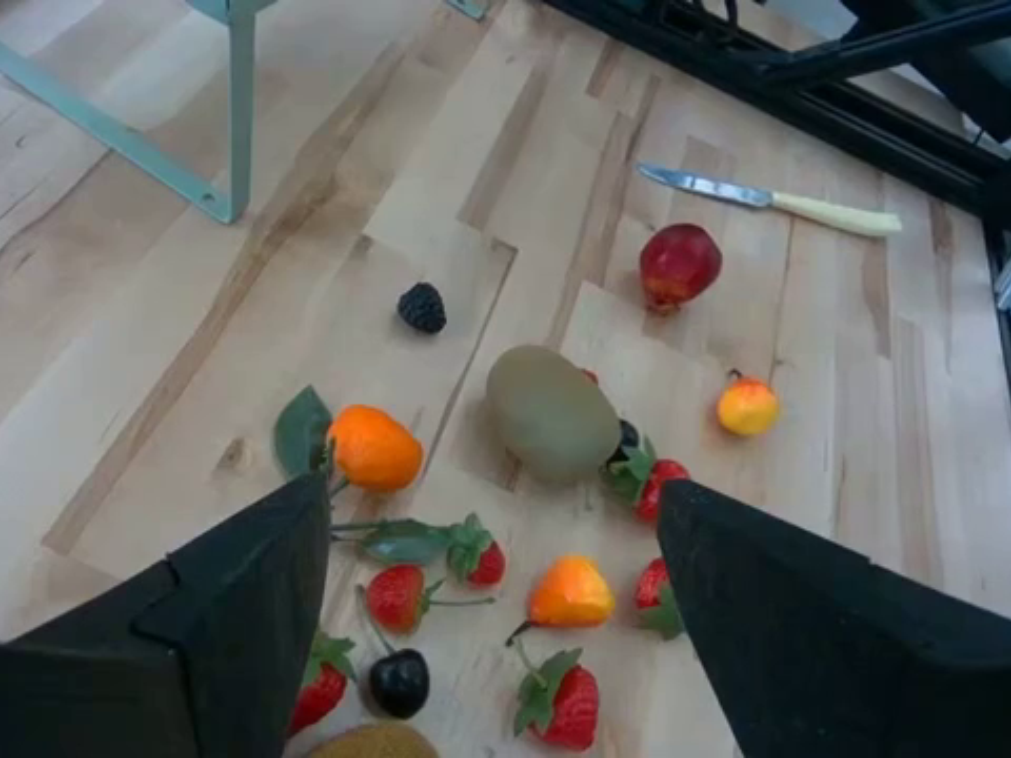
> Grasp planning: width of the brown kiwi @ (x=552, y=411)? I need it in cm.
7.2 cm.
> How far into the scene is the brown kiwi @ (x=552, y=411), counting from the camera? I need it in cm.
31.4 cm.
